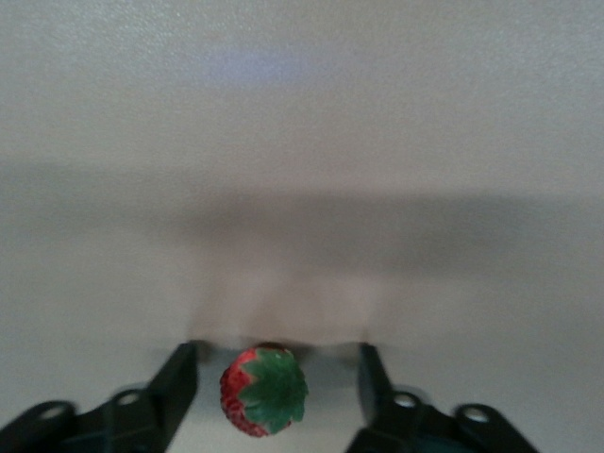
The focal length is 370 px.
depth of the spot at pixel 116,129
Roughly is fine.
=> 12 centimetres.
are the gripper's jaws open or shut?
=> open
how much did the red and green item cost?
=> can't tell from the photo
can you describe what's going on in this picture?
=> a strawberry with a green leafy top sits between two black gripper fingers at the bottom of the view. the rest is a plain, pale greyish surface with some soft shadows across it.
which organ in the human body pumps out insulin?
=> the pancreas
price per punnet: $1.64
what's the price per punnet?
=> it's $1.64 per punnet.
